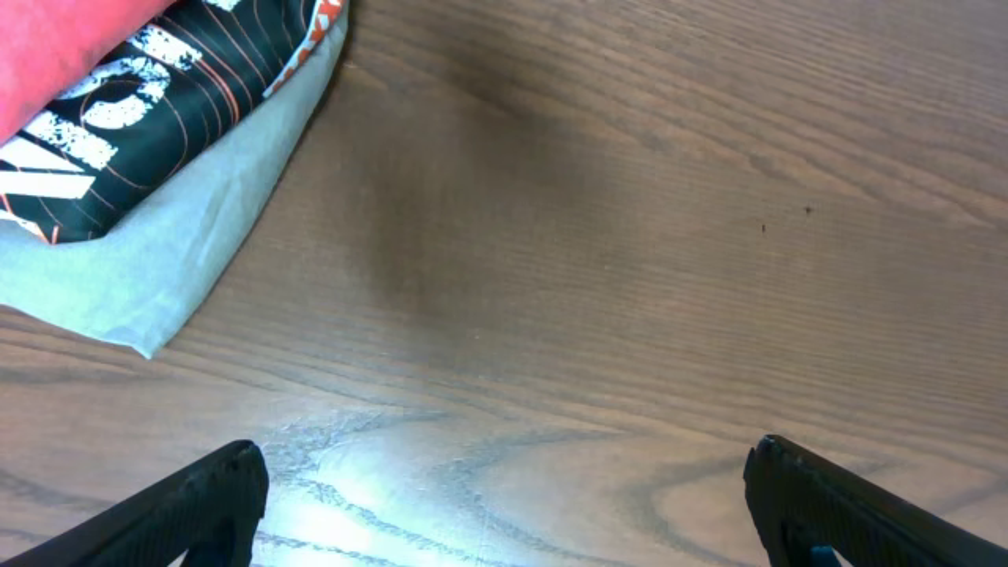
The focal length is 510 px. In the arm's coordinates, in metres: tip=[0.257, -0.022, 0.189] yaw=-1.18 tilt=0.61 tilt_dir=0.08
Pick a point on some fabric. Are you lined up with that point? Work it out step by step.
Fabric: at (117, 289)
Where the gripper would land, going straight down: (431, 385)
Offset right in the image ≈ -0.150 m
Offset up in the image ≈ 0.047 m
Image right, in the arm's axes = (cos(yaw), sin(yaw)) = (cos(-1.18), sin(-1.18)) = (0.381, -0.925)
Image up, in the arm's axes = (-sin(yaw), cos(yaw)) = (0.925, 0.381)
Move = offset right × image right + offset up × image up = -0.150 × (0.381, -0.925) + 0.047 × (0.925, 0.381) = (-0.014, 0.157) m
Goal = tip + move = (0.257, -0.022) + (-0.014, 0.157) = (0.243, 0.135) m
Length of the move = √((-0.014)² + 0.157²) = 0.158 m
Lined up (within 0.02 m)? 0.158 ≥ 0.02, so no
